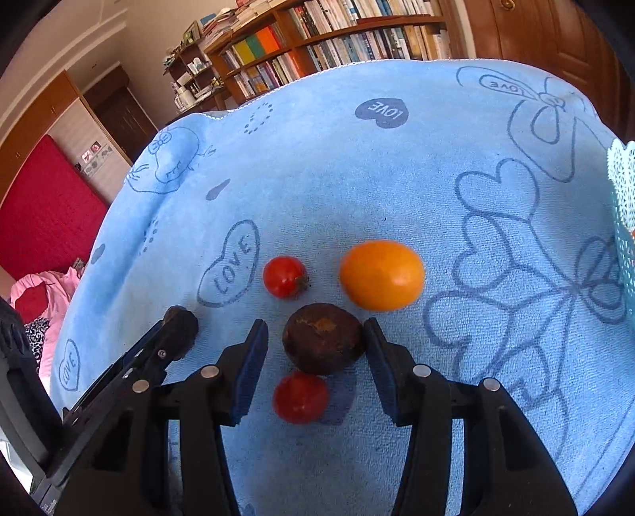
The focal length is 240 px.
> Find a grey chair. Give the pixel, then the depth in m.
not found
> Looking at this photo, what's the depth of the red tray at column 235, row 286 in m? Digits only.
no red tray in view
> From the camera, how far is the spot at pixel column 299, row 127 in m? Digits only.
0.272
